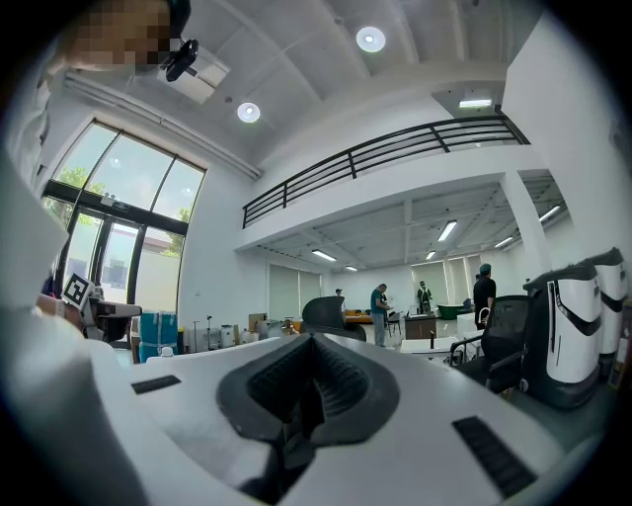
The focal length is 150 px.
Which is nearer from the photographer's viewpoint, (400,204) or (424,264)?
(400,204)

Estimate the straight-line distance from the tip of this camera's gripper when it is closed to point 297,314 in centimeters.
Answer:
541.9

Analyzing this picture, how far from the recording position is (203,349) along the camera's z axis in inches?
90.87

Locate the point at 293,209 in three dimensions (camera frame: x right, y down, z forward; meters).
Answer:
(-0.387, -0.853, 2.492)

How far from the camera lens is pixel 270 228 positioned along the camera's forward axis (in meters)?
2.76

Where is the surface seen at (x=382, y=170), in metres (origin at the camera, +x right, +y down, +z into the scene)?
(0.890, -1.178, 1.734)

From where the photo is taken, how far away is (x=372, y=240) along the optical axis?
3.77 metres

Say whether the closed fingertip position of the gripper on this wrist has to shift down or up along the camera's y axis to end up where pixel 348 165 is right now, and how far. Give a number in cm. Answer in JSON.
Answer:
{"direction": "up", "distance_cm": 162.3}

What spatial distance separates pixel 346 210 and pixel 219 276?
300.5cm

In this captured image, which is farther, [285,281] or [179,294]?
[285,281]

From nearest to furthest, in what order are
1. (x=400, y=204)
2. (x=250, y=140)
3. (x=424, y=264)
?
(x=400, y=204) → (x=250, y=140) → (x=424, y=264)

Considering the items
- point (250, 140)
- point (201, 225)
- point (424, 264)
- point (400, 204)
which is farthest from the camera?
point (424, 264)

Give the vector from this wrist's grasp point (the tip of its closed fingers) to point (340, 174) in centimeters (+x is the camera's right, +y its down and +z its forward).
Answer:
(42.2, -150.5, 225.8)

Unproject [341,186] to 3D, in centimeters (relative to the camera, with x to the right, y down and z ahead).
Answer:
(36.7, -105.9, 204.9)

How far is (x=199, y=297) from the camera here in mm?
2612

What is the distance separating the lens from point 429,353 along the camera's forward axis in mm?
1135

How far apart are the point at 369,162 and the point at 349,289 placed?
5.09 metres

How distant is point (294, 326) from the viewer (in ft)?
14.85

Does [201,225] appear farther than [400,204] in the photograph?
Yes

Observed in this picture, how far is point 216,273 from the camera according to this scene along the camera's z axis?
118.06 inches

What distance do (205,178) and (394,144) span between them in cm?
411.6

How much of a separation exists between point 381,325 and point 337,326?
2.96m

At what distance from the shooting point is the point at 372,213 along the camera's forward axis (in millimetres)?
2541

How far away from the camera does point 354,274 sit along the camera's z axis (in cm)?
626.8

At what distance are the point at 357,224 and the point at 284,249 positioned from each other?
7.444 ft

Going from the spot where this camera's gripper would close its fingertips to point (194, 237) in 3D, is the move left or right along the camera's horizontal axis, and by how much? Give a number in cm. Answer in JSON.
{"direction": "left", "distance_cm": 263.3}

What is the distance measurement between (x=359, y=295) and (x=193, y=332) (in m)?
5.67
